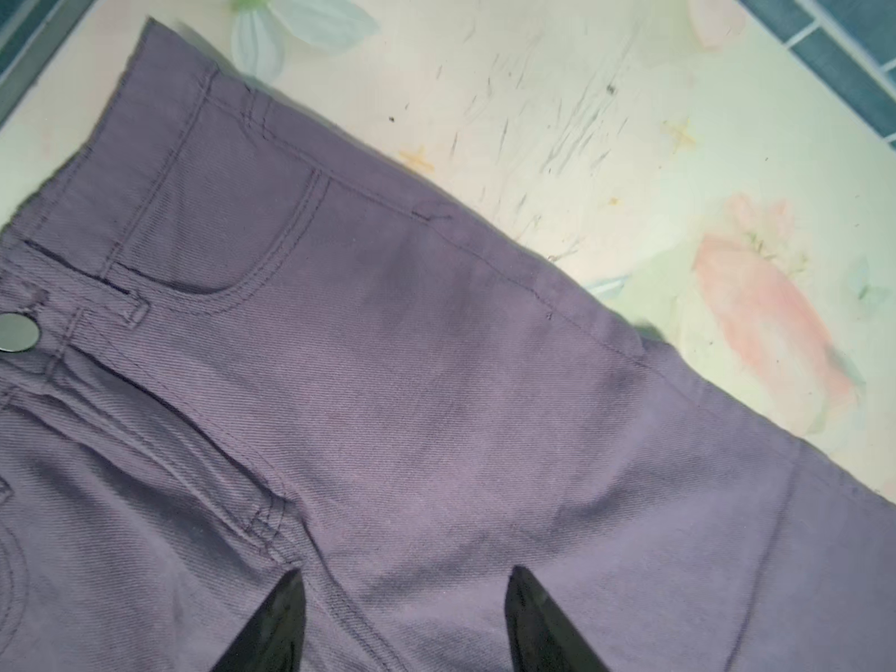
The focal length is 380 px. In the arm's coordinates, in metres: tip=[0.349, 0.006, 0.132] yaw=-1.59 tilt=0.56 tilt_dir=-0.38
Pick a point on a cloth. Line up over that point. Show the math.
Cloth: pixel (315, 381)
Going straight down, the gripper lands at: (353, 471)
Error right in the picture ≈ -0.021 m
Error up in the picture ≈ 0.048 m
Picture right, in the arm's axes = (cos(yaw), sin(yaw)) = (cos(-1.59), sin(-1.59)) = (-0.019, -1.000)
Picture up, in the arm's axes = (-sin(yaw), cos(yaw)) = (1.000, -0.019)
Move = error right · picture right + error up · picture up = -0.021 · (-0.019, -1.000) + 0.048 · (1.000, -0.019) = (0.048, 0.020) m
Target = tip + move = (0.349, 0.006) + (0.048, 0.020) = (0.397, 0.026) m
Distance to move = √(0.048² + 0.020²) = 0.052 m
Lined up before moving (within 0.02 m)? 0.052 ≥ 0.02, so no
